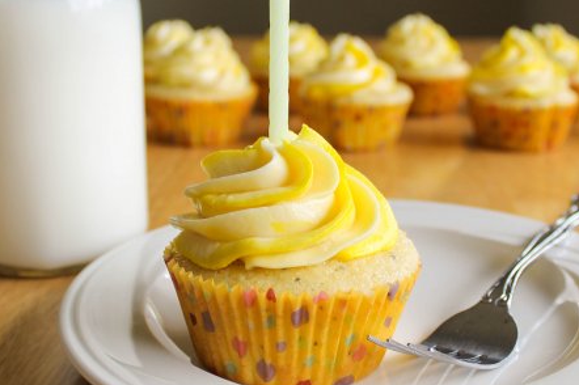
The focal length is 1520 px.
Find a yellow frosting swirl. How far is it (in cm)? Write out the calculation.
Location: (282, 207)
Opposite edges: (172, 220), (387, 204)
Span in the image = √((387 − 172)² + (220 − 204)²) = 216 px
Actual span ≈ 6.1 cm
Distance = focal length × actual span ÷ span in the image = 1520 × 6.1 ÷ 216 = 42.9 cm
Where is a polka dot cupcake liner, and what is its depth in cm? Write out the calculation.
Location: (288, 333)
Opposite edges: (186, 322), (391, 335)
Span in the image = √((391 − 186)² + (335 − 322)²) = 205 px
Actual span ≈ 5.7 cm
Distance = focal length × actual span ÷ span in the image = 1520 × 5.7 ÷ 205 = 42.3 cm
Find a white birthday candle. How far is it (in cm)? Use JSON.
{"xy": [279, 56], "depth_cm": 41.3}
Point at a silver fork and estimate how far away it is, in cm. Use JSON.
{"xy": [493, 311], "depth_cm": 45.3}
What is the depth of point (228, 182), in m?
0.430
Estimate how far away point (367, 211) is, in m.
0.438
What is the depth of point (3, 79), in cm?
50.3
